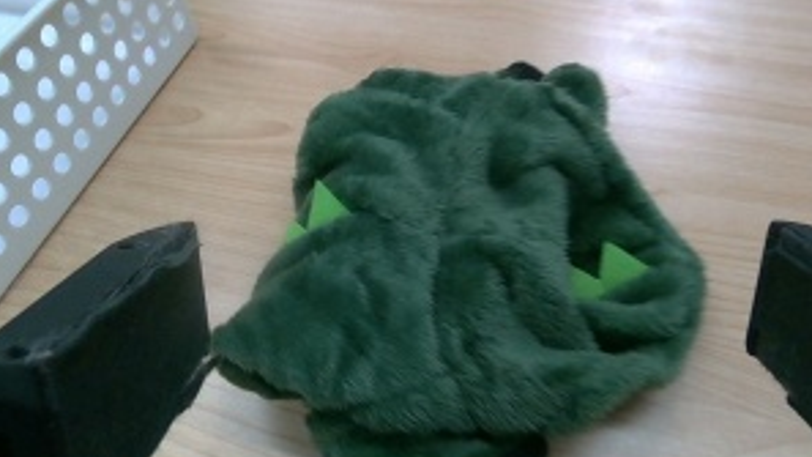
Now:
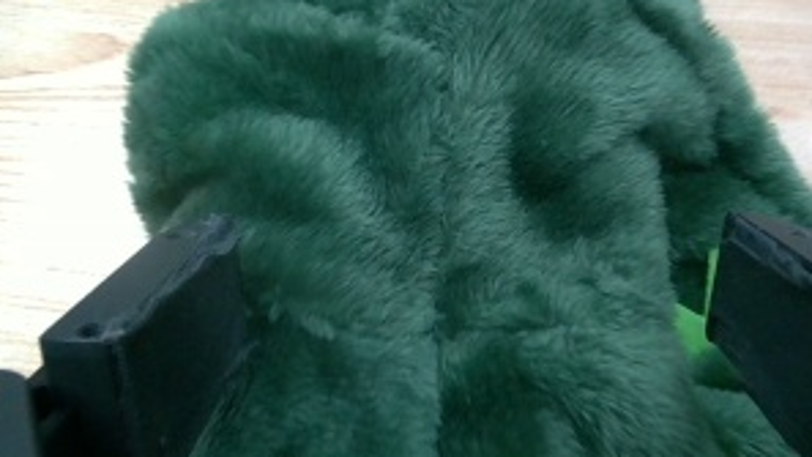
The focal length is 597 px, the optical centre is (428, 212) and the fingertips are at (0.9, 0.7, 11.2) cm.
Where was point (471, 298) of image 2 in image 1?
[459, 221]
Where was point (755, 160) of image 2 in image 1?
[629, 195]
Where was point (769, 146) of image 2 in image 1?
[636, 188]
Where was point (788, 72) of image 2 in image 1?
[673, 172]
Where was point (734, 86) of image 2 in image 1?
[608, 150]
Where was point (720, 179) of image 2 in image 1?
[611, 207]
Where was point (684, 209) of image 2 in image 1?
[590, 221]
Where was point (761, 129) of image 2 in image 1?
[629, 177]
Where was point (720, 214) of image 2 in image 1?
[610, 225]
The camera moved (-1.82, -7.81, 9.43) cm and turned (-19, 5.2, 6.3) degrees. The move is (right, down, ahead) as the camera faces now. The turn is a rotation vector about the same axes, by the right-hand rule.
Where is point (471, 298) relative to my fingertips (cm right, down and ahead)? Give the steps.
Match in image 1: (459, 221)
Lens distortion: small
With the camera's turn undone = (459, 221) rotated by (19, -5.2, -6.3) degrees = (394, 16)
Shift in y = 16 - 298 = -282 px
Pixels from centre = 16 - 212 = -196 px
Depth = (focal length · move down - pixels from centre · move ahead) / shift = (597 · (-7.81) - (-196) · 9.43) / (-282) = (-4662.57 - (-1848.28)) / (-282) = -2814.29 / (-282) = 10.0 cm
Right of the camera = (x - centre x) · depth / focal length = (471 - 428) · 10.0 / 597 = 0.7 cm
Down from the camera = (y - centre y) · depth / focal length = (298 - 212) · 10.0 / 597 = 1.4 cm
Offset = (right, down, depth) - fingertips = (0.7, 1.4, 10.0) - (0.9, 0.7, 11.2) = (-0.2, 0.7, -1.2) cm
Between the fingers? yes
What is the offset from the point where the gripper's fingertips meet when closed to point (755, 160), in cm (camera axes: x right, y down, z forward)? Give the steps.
Match in image 1: (629, 195)
Lens distortion: small
With the camera's turn undone = (629, 195) rotated by (19, -5.2, -6.3) degrees = (568, -30)
Shift in y = -30 - 160 = -190 px
Pixels from centre = -30 - 212 = -242 px
Depth = (focal length · move down - pixels from centre · move ahead) / shift = (597 · (-7.81) - (-242) · 9.43) / (-190) = (-4662.57 - (-2282.06)) / (-190) = -2380.51 / (-190) = 12.5 cm
Right of the camera = (x - centre x) · depth / focal length = (755 - 428) · 12.5 / 597 = 6.8 cm
Down from the camera = (y - centre y) · depth / focal length = (160 - 212) · 12.5 / 597 = -1.1 cm
Offset = (right, down, depth) - fingertips = (6.8, -1.1, 12.5) - (0.9, 0.7, 11.2) = (5.9, -1.8, 1.3) cm
Between the fingers? no
